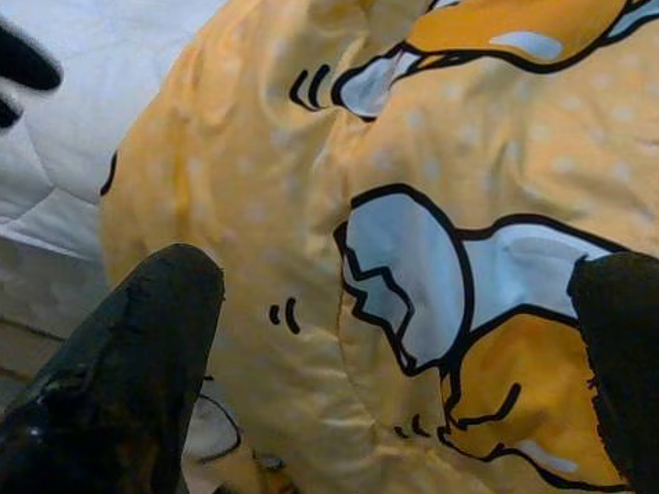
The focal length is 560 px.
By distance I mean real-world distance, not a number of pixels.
- Between point x=454, y=350 and point x=111, y=198, how far is it?
- 250mm
- Between point x=402, y=360 and point x=381, y=252, how far is it?
- 73mm
- Between point x=78, y=6 and point x=530, y=417, how far is it?
- 478mm
- Compare the depth of point x=78, y=6 and point x=111, y=198. Which is farther?
- Point x=78, y=6
- Let me know the depth of point x=530, y=417.
- 304mm
- How far from the camera would you say point x=381, y=252 is?
- 308mm
